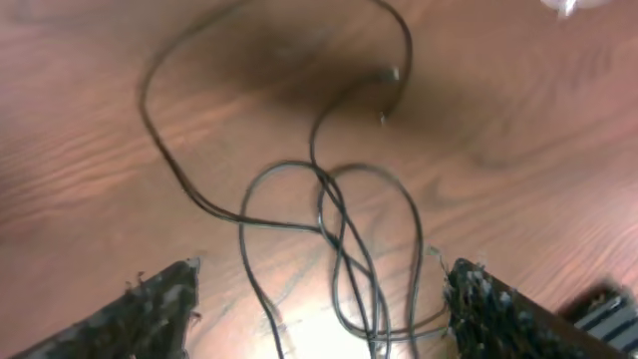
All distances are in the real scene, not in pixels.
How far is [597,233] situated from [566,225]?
0.036 meters

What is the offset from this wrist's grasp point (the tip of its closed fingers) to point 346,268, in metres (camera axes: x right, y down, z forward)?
(0.034, 0.065, 0.262)

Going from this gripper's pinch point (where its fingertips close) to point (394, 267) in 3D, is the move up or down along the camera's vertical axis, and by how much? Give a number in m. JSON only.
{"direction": "down", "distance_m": 0.065}

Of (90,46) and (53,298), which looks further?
(90,46)

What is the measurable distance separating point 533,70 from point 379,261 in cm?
30.4

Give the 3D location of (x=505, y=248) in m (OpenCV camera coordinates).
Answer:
(0.216, 0.080, 0.365)

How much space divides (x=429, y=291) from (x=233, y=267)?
0.217 meters

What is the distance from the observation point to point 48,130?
0.371m

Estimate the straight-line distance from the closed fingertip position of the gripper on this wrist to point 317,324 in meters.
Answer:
0.282

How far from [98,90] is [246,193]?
8.57 inches

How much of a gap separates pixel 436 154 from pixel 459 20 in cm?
17.6

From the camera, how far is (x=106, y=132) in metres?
0.373

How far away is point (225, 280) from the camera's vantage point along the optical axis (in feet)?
1.157

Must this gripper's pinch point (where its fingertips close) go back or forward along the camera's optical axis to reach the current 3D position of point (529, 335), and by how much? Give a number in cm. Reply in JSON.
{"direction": "back", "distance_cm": 3.1}

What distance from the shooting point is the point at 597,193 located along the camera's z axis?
376 mm

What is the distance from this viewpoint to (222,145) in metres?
0.374

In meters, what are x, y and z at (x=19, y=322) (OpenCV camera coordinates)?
(-0.315, 0.154, 0.342)

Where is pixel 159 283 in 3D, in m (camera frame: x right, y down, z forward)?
(-0.035, 0.024, 0.073)

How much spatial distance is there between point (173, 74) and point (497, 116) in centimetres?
39.2

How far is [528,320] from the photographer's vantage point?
0.217 ft

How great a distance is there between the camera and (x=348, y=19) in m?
0.400

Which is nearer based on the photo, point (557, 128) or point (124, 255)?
point (124, 255)

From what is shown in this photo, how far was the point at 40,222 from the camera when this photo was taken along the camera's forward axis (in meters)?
0.356

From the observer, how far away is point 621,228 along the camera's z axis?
37.1 centimetres
